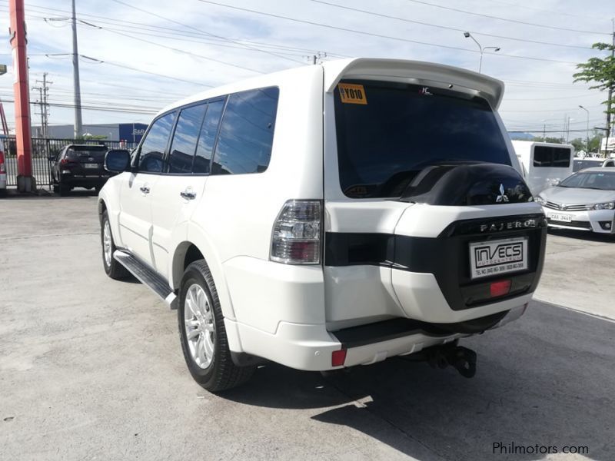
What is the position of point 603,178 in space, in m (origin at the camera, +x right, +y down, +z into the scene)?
(6.88, -1.21, 11.65)

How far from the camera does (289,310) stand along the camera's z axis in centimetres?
248

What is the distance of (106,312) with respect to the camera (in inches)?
192

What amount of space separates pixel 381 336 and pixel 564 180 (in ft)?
38.0

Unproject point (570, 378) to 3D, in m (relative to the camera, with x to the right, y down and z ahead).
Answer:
(1.94, 1.09, 3.70)

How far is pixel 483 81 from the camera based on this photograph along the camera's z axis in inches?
129

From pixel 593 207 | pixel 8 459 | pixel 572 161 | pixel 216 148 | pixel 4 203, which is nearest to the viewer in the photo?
pixel 8 459

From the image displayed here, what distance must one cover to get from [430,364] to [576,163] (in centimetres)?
2780

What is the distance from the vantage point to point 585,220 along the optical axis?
1030 cm

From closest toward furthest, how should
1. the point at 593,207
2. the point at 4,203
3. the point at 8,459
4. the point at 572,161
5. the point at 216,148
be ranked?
the point at 8,459, the point at 216,148, the point at 593,207, the point at 4,203, the point at 572,161

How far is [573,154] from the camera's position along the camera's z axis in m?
18.6

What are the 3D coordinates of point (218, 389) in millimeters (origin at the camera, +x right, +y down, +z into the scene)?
(-559, 999, 3148)

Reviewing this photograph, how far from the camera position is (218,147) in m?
3.28

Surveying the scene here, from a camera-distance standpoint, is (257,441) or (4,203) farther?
(4,203)

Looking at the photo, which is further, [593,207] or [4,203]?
[4,203]

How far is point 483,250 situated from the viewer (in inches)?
104

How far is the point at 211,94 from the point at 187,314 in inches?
62.0

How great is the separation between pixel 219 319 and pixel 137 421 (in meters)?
0.77

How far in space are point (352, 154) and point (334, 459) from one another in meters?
1.60

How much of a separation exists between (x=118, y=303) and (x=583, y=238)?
9.90m

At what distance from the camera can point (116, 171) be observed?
5117mm

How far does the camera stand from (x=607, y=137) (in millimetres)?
31891

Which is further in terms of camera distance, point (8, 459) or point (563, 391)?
point (563, 391)
